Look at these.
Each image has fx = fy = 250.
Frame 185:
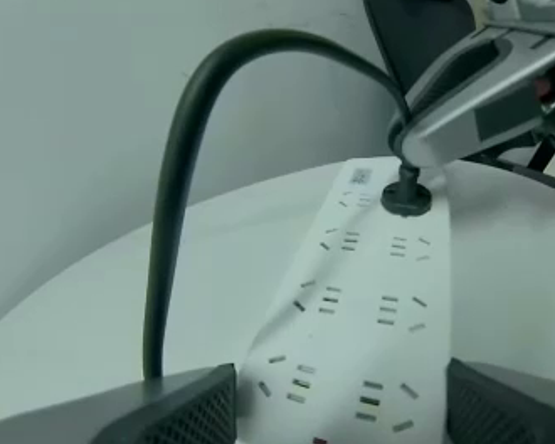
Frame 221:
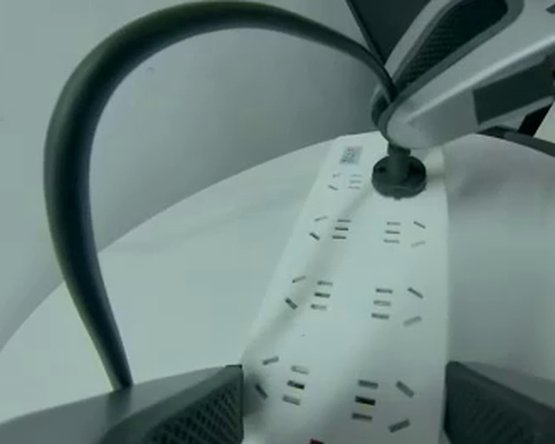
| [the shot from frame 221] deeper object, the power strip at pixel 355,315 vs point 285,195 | point 285,195 |
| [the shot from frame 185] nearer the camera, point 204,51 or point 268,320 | point 268,320 |
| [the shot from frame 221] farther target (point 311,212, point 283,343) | point 311,212 |
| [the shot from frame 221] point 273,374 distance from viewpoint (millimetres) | 112 |
